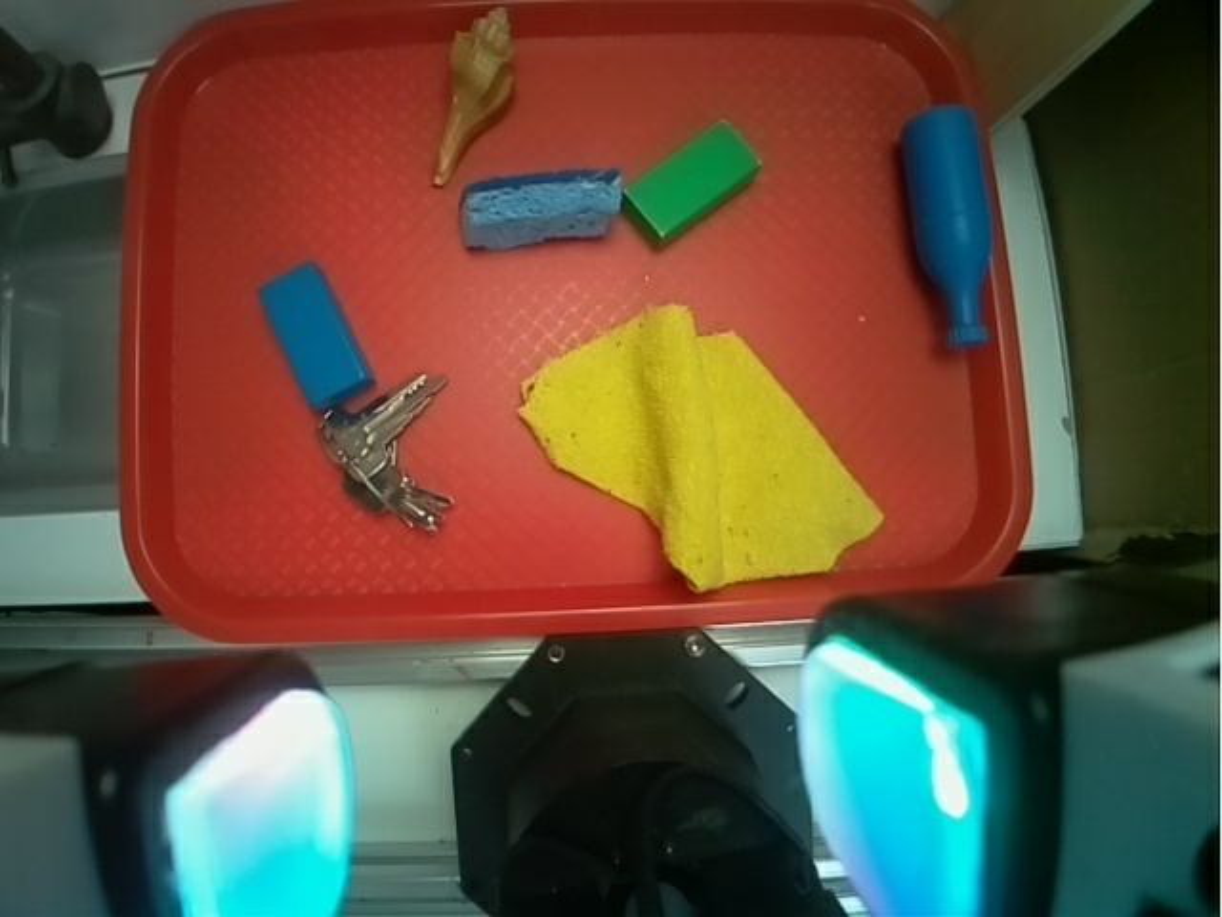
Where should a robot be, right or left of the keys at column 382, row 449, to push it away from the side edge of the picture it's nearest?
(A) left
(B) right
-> A
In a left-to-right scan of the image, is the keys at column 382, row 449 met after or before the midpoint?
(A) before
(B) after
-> A
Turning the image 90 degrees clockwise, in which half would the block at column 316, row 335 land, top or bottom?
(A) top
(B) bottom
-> A
